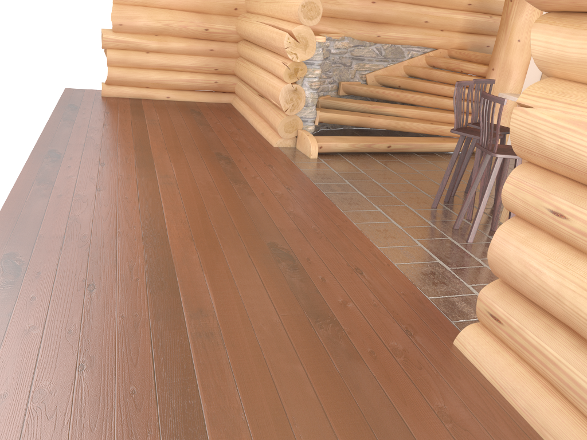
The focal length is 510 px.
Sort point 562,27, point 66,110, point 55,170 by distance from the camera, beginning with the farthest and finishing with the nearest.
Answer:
1. point 66,110
2. point 55,170
3. point 562,27

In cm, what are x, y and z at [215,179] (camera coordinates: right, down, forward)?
(-86, -44, 557)

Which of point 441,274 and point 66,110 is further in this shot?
point 66,110

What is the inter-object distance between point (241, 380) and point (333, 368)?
52cm

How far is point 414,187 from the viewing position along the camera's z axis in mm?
6079

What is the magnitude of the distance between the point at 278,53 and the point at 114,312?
5.11m

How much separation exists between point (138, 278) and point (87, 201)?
1509 mm

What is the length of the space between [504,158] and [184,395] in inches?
141

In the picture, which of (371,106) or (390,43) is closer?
(371,106)

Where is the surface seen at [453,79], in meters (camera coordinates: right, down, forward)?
(2.55, -2.23, 8.08)

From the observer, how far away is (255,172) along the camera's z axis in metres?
5.94

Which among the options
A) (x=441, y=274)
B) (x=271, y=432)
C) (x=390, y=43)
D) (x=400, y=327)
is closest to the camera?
(x=271, y=432)

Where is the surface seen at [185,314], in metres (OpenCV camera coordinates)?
(-0.67, 0.59, 3.17)

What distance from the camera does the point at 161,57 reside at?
9.07 metres

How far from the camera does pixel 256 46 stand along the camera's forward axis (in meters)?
8.43

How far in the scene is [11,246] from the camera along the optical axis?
3.73 meters

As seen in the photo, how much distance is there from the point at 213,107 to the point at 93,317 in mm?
6646

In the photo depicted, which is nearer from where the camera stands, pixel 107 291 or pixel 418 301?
pixel 107 291

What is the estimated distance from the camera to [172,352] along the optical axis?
2.82 meters

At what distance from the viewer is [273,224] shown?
4594mm

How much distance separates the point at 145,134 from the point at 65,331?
4521 mm

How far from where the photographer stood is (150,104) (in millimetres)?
8853

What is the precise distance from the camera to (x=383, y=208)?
529 centimetres
